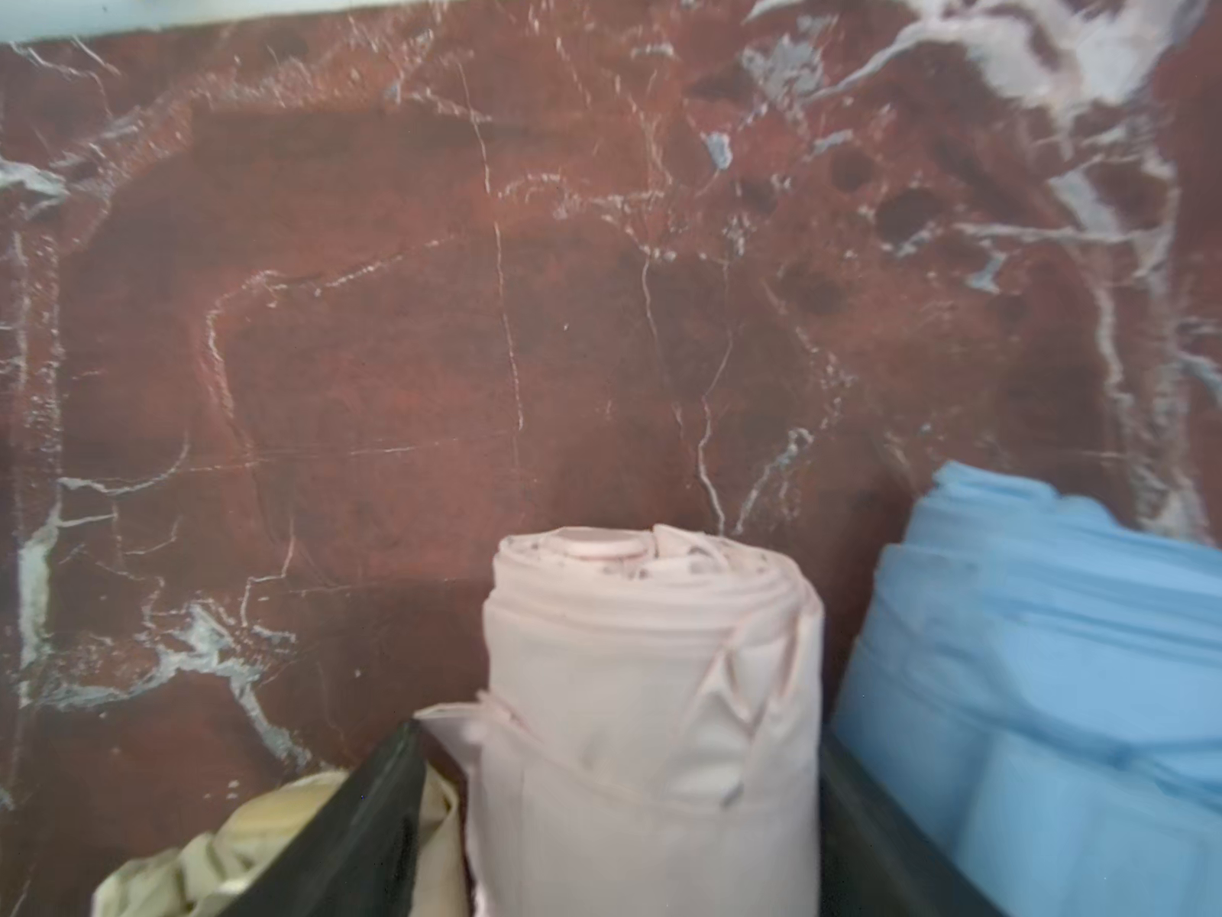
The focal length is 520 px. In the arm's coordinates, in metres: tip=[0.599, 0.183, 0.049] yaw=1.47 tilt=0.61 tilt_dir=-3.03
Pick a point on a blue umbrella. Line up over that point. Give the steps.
Blue umbrella: at (1075, 673)
Where the gripper would land: (624, 698)
Offset right in the image ≈ 0.067 m
Offset up in the image ≈ 0.019 m
Image right, in the arm's axes = (cos(yaw), sin(yaw)) = (cos(1.47), sin(1.47)) = (0.101, 0.995)
Image up, in the arm's axes = (-sin(yaw), cos(yaw)) = (-0.995, 0.101)
Move = offset right · image right + offset up · image up = 0.067 · (0.101, 0.995) + 0.019 · (-0.995, 0.101) = (-0.012, 0.069) m
New position = tip + move = (0.599, 0.183) + (-0.012, 0.069) = (0.587, 0.252) m
Distance to move = √((-0.012)² + 0.069²) = 0.070 m
Lined up before moving (within 0.02 m)? 0.070 ≥ 0.02, so no
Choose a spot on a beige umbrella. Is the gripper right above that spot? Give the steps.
Beige umbrella: at (200, 857)
Where the gripper would land: (624, 698)
Offset right in the image ≈ -0.080 m
Offset up in the image ≈ -0.023 m
Image right, in the arm's axes = (cos(yaw), sin(yaw)) = (cos(1.47), sin(1.47)) = (0.101, 0.995)
Image up, in the arm's axes = (-sin(yaw), cos(yaw)) = (-0.995, 0.101)
Move = offset right · image right + offset up · image up = -0.080 · (0.101, 0.995) + (-0.023) · (-0.995, 0.101) = (0.015, -0.082) m
New position = tip + move = (0.599, 0.183) + (0.015, -0.082) = (0.614, 0.101) m
Distance to move = √(0.015² + (-0.082)²) = 0.083 m
Lined up (within 0.02 m)? 0.083 ≥ 0.02, so no
